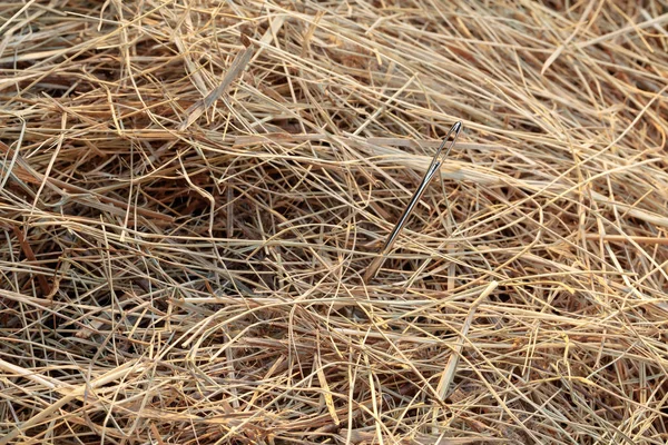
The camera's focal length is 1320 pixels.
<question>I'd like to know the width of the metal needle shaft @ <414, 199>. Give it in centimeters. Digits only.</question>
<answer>0.2</answer>
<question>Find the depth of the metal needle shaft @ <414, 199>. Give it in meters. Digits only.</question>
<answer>0.363</answer>
